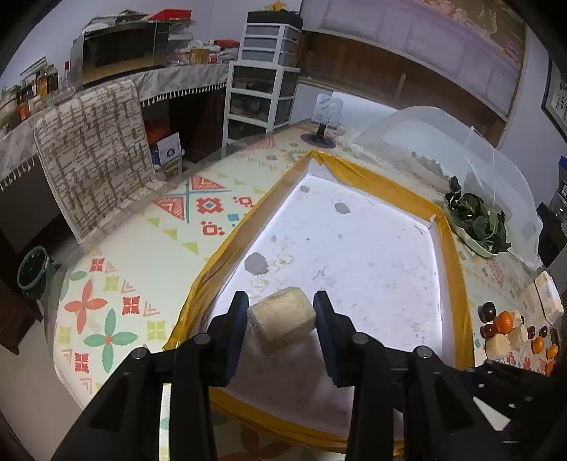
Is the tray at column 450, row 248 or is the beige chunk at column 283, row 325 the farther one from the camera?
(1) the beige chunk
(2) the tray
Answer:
2
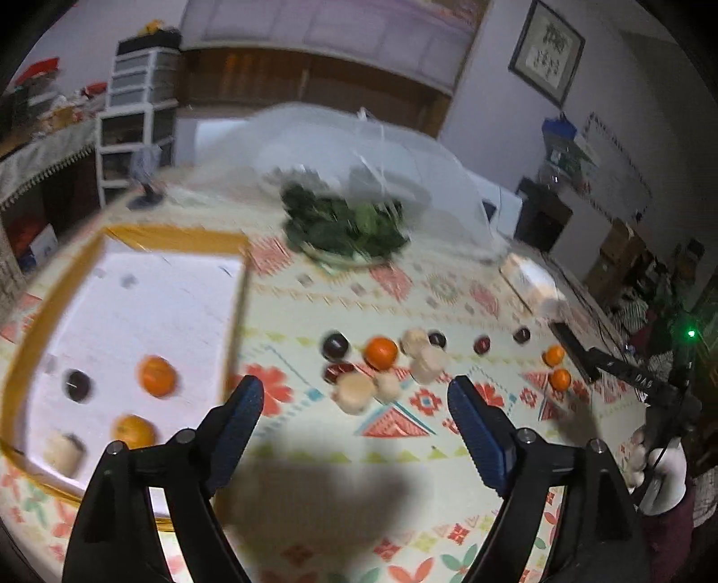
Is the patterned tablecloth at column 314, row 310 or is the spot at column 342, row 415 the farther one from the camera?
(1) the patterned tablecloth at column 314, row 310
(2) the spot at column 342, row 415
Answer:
1
